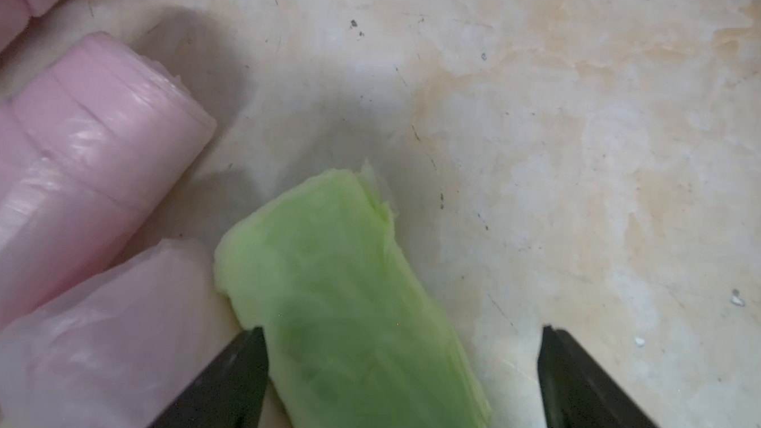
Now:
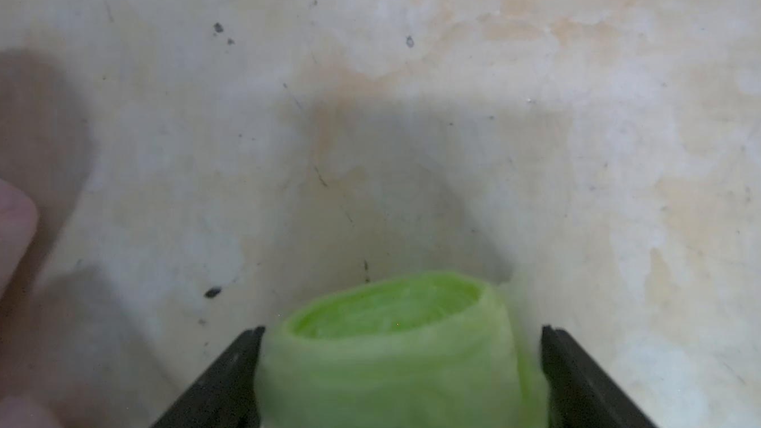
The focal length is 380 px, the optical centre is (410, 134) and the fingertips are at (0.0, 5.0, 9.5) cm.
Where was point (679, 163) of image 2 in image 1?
[649, 161]
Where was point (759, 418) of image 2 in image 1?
[692, 331]
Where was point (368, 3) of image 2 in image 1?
[458, 27]
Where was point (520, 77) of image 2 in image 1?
[554, 92]
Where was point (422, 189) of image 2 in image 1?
[485, 152]
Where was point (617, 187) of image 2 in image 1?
[610, 170]
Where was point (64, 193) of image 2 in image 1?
[225, 114]
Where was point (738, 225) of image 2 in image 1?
[683, 206]
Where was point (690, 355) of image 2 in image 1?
[651, 285]
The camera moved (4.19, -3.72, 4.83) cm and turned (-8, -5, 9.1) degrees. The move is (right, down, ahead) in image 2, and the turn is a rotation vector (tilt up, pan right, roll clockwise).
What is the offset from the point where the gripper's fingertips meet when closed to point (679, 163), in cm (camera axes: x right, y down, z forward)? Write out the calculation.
Match in image 1: (649, 161)
Lens distortion: small
With the camera's turn undone = (649, 161) rotated by (8, 5, -9.1) degrees = (697, 64)
Parallax in y = 64 - 163 = -99 px
Pixels from centre = 64 - 134 = -70 px
Depth = (focal length * move down - pixels from centre * move ahead) / parallax = (380 * (-3.72) - (-70) * 4.83) / (-99) = (-1413.6 - (-338.1)) / (-99) = -1075.5 / (-99) = 10.9 cm
Right of the camera = (x - centre x) * depth / focal length = (679 - 410) * 10.9 / 380 = 7.7 cm
Down from the camera = (y - centre y) * depth / focal length = (163 - 134) * 10.9 / 380 = 0.8 cm
Offset = (right, down, depth) - fingertips = (7.7, 0.8, 10.9) - (0.0, 5.0, 9.5) = (7.7, -4.2, 1.4) cm
Between the fingers? no
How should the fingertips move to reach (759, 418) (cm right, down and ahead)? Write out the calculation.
Match in image 1: (692, 331)
Lens distortion: small
With the camera's turn undone = (692, 331) rotated by (8, 5, -9.1) degrees = (754, 230)
Parallax in y = 230 - 418 = -188 px
Pixels from centre = 230 - 134 = 96 px
Depth = (focal length * move down - pixels from centre * move ahead) / parallax = (380 * (-3.72) - 96 * 4.83) / (-188) = (-1413.6 - 463.68) / (-188) = -1877.28 / (-188) = 10.0 cm
Right of the camera: about 9.2 cm
Down from the camera: about 7.0 cm
Offset = (right, down, depth) - fingertips = (9.2, 7.0, 10.0) - (0.0, 5.0, 9.5) = (9.2, 2.0, 0.5) cm
Between the fingers? no
